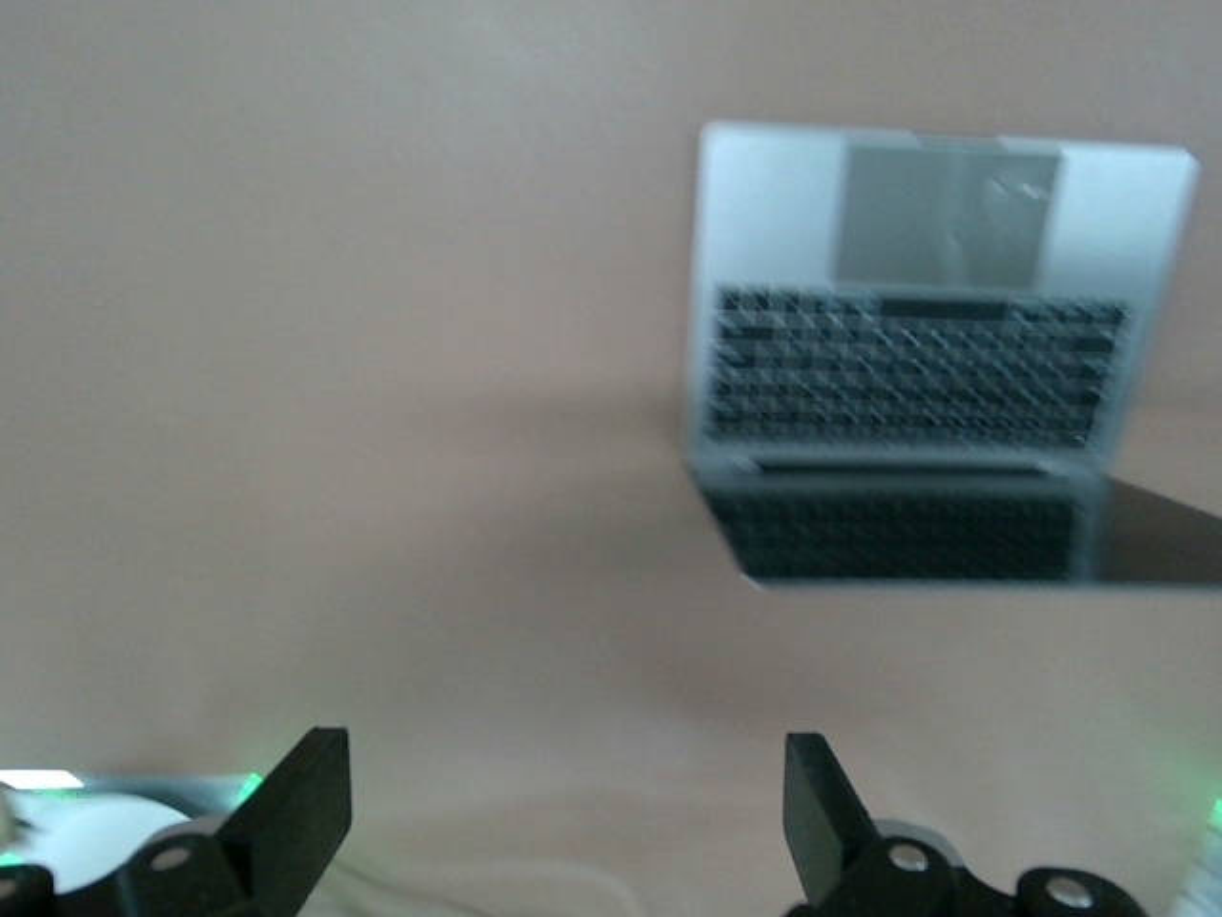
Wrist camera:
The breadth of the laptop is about 12.0 in.
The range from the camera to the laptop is 18.9 in.
